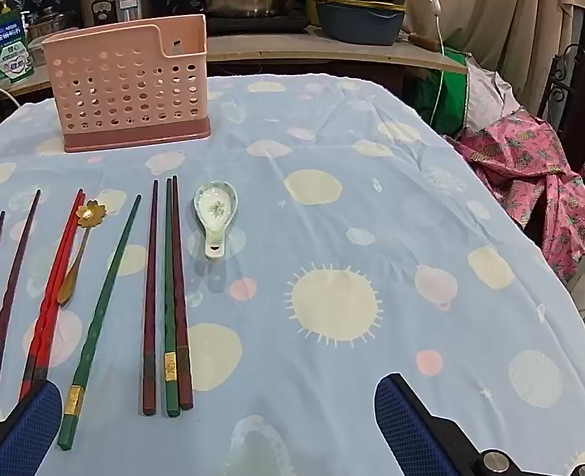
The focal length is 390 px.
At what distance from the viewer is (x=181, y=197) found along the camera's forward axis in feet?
1.132

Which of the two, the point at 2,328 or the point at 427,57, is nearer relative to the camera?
the point at 2,328

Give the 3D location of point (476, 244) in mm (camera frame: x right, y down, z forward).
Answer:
(166, 3, 321)

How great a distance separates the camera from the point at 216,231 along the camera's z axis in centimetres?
30.2

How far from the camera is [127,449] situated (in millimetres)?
169

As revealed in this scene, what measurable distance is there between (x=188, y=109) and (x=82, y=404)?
0.347m

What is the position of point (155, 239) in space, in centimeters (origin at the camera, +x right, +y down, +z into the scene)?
(-10.9, 0.1, 29.7)

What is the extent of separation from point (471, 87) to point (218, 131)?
2.693 ft

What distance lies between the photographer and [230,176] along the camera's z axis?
373mm

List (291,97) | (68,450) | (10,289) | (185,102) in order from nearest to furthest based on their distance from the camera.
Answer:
1. (68,450)
2. (10,289)
3. (185,102)
4. (291,97)

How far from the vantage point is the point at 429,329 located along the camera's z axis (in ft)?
0.821

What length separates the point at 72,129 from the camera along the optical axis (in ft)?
1.315

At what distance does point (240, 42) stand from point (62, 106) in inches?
21.50

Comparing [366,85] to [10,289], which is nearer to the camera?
[10,289]

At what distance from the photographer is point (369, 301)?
0.872 ft

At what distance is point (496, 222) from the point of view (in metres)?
0.358

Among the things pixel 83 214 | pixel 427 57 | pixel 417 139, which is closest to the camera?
pixel 83 214

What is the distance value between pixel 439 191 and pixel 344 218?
0.123 metres

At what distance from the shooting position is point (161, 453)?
0.560 ft

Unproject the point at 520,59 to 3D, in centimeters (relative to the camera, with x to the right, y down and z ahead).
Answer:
(83.5, -63.7, 109.4)

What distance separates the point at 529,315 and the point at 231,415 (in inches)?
9.38

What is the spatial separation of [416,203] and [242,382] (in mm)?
241

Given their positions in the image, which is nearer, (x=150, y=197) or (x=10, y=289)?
(x=10, y=289)
